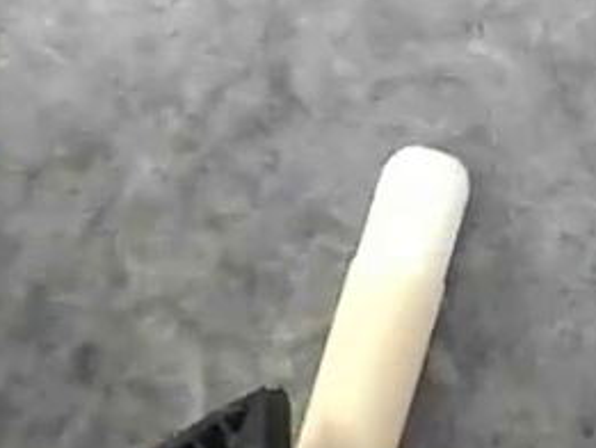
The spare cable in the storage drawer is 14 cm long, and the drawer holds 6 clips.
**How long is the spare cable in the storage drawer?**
14 cm long

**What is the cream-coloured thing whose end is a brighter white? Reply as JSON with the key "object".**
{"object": "a smooth rod-like item, exact identity unclear"}

**Camera-to-point seen at x=359, y=371 range? Answer in a sentence.**
I'd say 12.8 centimetres.

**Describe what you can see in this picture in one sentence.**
A pale, rod-like object with a rounded end is seen against a blotchy grey surface, with part of something black at the bottom edge.

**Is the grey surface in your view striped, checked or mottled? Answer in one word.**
Mottled

